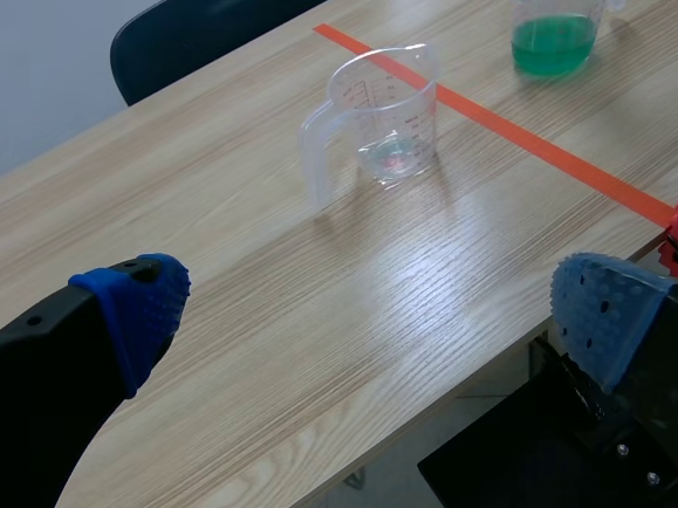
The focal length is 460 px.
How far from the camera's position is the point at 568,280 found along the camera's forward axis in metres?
0.101

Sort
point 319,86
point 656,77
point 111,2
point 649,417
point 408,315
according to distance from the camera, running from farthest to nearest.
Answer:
point 111,2
point 319,86
point 656,77
point 408,315
point 649,417

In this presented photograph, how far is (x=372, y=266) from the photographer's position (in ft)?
1.203

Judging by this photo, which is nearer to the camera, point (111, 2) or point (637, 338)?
point (637, 338)

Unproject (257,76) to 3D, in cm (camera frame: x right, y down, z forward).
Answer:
(-10.9, -23.6, 61.0)

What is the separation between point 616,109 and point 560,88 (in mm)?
58

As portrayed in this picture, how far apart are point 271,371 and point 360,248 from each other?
0.122 meters

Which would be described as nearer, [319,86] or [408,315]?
[408,315]

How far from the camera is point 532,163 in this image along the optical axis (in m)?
0.393

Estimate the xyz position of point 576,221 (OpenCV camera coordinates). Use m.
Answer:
(0.178, -0.024, 0.344)

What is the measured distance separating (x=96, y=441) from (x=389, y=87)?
375 millimetres

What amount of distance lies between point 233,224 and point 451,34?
354mm

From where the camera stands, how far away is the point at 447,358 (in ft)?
0.996

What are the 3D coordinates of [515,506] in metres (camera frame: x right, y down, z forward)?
(0.170, 0.243, 0.439)

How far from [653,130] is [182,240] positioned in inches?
16.79

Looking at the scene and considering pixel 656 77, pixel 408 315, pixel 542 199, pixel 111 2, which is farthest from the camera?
pixel 111 2

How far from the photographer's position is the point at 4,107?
2.507 ft

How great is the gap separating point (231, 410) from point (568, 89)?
415mm

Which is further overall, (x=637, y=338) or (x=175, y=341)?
(x=175, y=341)

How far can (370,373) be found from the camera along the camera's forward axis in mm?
310

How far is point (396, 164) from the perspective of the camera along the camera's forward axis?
0.408 metres

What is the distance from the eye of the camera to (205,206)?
1.524 ft

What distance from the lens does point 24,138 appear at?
2.617 ft
